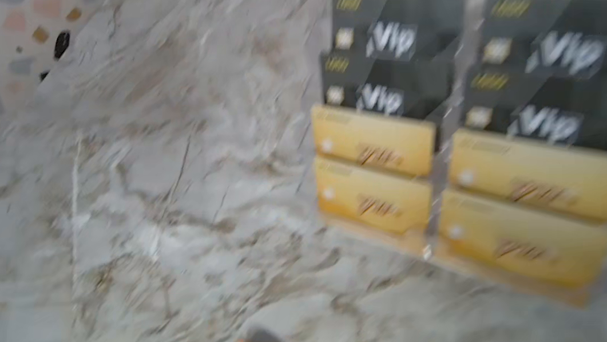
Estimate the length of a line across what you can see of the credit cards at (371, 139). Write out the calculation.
Real size: about 3.3 cm
Opposite edges: (367, 167), (375, 114)
Apparent size = sqrt((375 - 367)^2 + (167 - 114)^2) = 54 px
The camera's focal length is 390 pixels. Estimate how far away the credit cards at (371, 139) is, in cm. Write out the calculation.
Depth = focal length * real size / apparent size = 390 * 3.3 / 54 = 23.8 cm
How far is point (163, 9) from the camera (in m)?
0.526
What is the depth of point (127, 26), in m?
0.541
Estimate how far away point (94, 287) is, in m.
0.354
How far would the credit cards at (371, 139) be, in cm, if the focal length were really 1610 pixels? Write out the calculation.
Depth = focal length * real size / apparent size = 1610 * 3.3 / 54 = 98.4 cm
